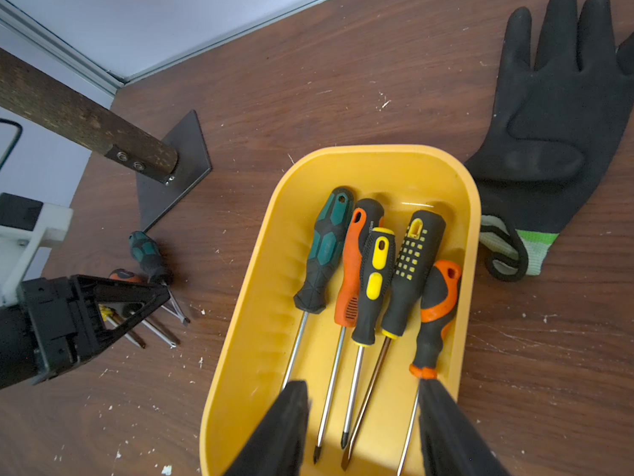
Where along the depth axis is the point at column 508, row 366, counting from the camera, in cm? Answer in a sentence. The estimated depth of the point at column 508, row 366 from the camera is 18.2 centimeters.
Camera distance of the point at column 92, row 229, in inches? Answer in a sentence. From the viewpoint of this photo, the point at column 92, row 229 is 22.6 inches away.
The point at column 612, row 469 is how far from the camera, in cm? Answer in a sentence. From the viewpoint of this photo, the point at column 612, row 469 is 14.2 centimeters away.
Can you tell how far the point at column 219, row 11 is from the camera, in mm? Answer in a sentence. From the lens, the point at column 219, row 11 is about 496 millimeters away.
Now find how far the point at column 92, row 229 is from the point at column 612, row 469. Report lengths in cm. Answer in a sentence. A straight line from the point at column 612, row 469 to the point at column 92, row 229 would be 73.2 centimeters long.
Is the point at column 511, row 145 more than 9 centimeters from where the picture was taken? yes
